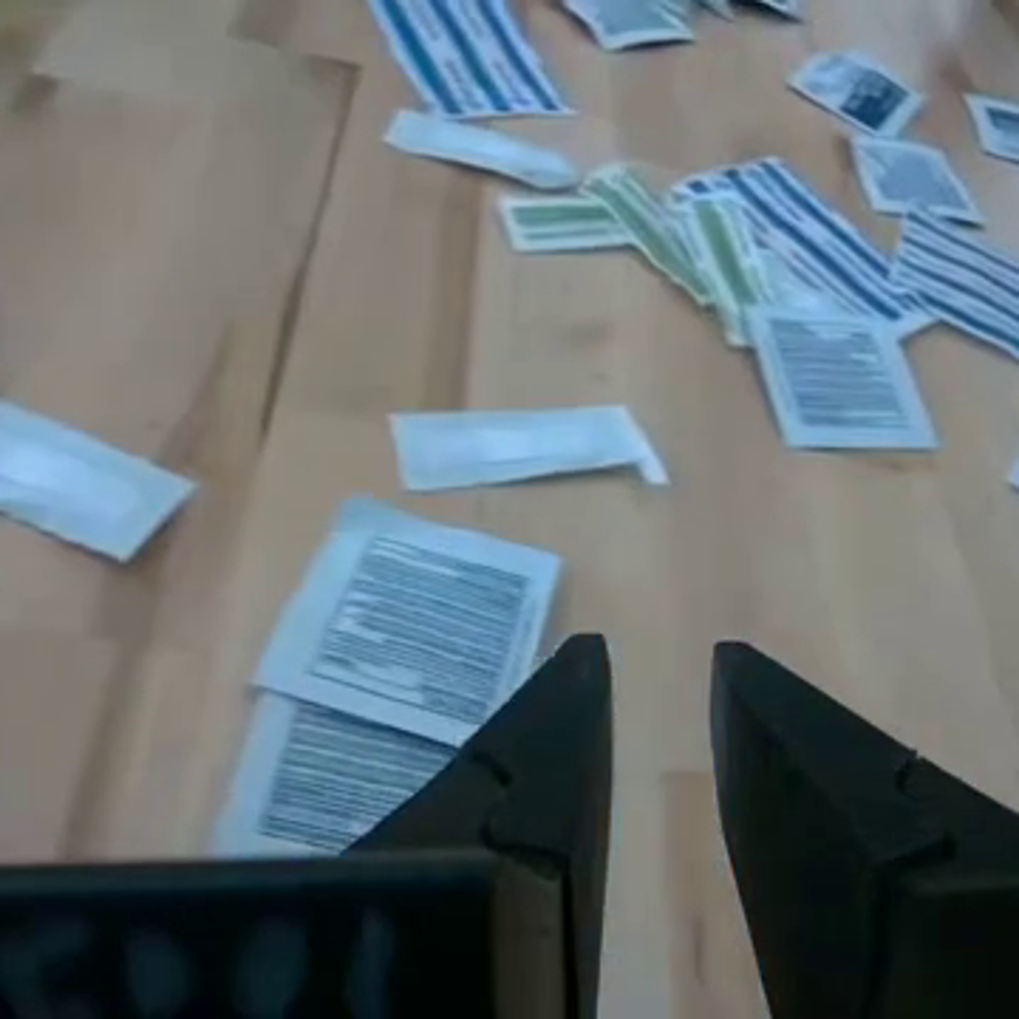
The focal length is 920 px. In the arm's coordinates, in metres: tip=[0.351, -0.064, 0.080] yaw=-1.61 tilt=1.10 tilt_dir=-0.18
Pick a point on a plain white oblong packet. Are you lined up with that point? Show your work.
Plain white oblong packet: at (437, 140)
Where the gripper would land if lowered vertically: (537, 888)
Gap right in the image ≈ -0.046 m
Gap up in the image ≈ 0.219 m
Image right, in the arm's axes = (cos(yaw), sin(yaw)) = (cos(-1.61), sin(-1.61)) = (-0.039, -0.999)
Image up, in the arm's axes = (-sin(yaw), cos(yaw)) = (0.999, -0.039)
Move = gap right · image right + gap up · image up = -0.046 · (-0.039, -0.999) + 0.219 · (0.999, -0.039) = (0.221, 0.037) m
New position = tip + move = (0.351, -0.064) + (0.221, 0.037) = (0.572, -0.027) m
Length of the move = √(0.221² + 0.037²) = 0.224 m
Lined up (within 0.02 m)? 0.224 ≥ 0.02, so no
